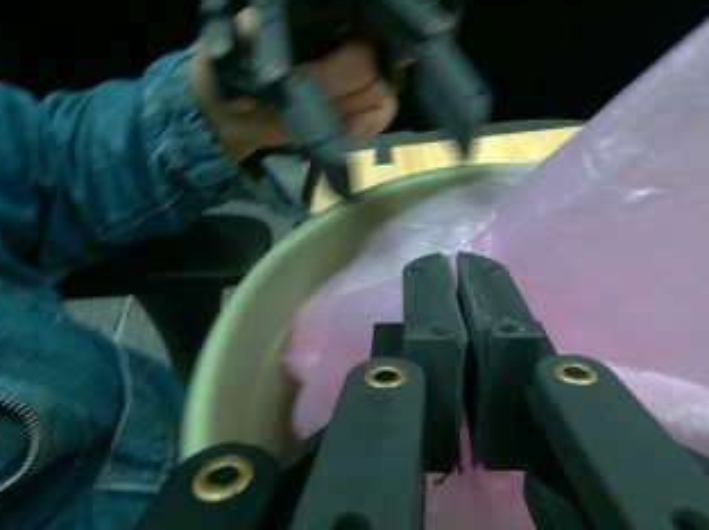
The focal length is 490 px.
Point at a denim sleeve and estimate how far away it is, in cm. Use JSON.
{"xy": [75, 173], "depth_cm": 32.9}
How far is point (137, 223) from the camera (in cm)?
35.1
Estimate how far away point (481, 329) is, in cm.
7.9
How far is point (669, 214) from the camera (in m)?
0.16
